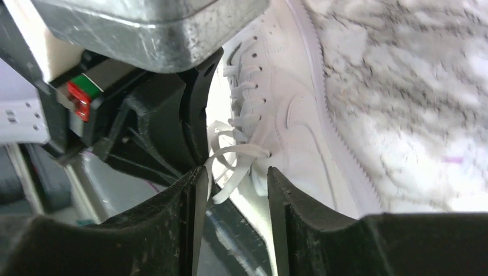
Is the direct distance between the shoe at pixel (280,127) and the gripper's fingertips over 2 cm? Return a boolean.
true
Looking at the image, are the gripper's fingertips to the left or to the right of the sole at pixel (361,189)?
left
Please state whether the sole at pixel (361,189) is down or up from the shoe at pixel (280,127) in the image frame.
down
